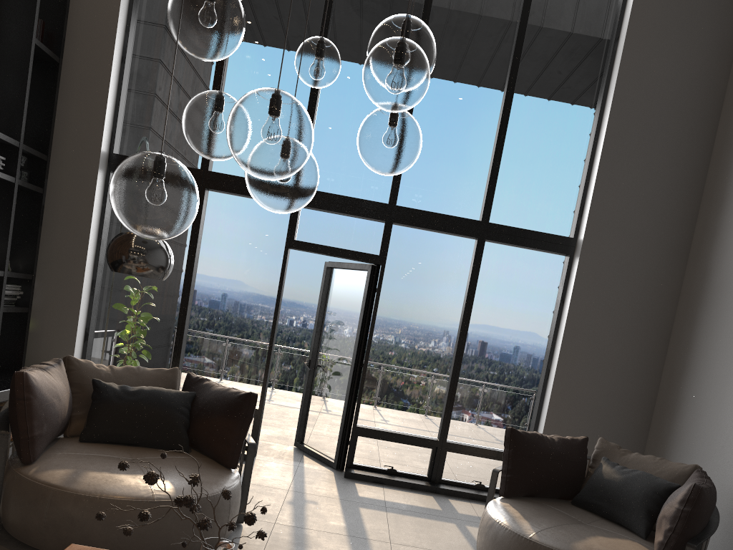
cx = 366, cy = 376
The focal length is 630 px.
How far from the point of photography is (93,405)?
3.97m

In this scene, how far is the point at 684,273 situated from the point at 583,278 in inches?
35.5

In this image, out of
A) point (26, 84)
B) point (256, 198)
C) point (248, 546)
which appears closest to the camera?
point (256, 198)

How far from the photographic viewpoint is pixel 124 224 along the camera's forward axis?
67.3 inches

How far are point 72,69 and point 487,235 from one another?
12.7ft

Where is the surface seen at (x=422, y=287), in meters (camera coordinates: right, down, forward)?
(0.52, -0.83, 5.84)

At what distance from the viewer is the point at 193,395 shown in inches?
166

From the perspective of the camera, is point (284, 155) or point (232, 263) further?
point (232, 263)

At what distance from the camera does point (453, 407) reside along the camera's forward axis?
19.5 ft

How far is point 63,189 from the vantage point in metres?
5.46

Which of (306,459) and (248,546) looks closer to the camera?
(248,546)

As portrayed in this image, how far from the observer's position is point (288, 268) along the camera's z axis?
76.1 ft

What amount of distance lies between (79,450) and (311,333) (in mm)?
19652

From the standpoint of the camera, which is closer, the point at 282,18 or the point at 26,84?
the point at 26,84

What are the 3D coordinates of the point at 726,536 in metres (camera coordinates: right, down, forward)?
(2.51, 1.11, 4.37)

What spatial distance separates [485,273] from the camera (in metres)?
5.83

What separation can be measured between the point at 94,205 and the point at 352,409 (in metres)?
2.92

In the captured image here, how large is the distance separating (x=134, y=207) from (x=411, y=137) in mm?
1017

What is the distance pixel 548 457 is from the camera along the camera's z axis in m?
4.54

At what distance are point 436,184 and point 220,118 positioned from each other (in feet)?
12.6

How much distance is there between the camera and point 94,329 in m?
5.84

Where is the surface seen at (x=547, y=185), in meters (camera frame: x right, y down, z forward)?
(1.67, -1.76, 5.75)

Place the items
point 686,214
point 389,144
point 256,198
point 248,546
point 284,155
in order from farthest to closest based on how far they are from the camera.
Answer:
point 686,214, point 248,546, point 389,144, point 256,198, point 284,155
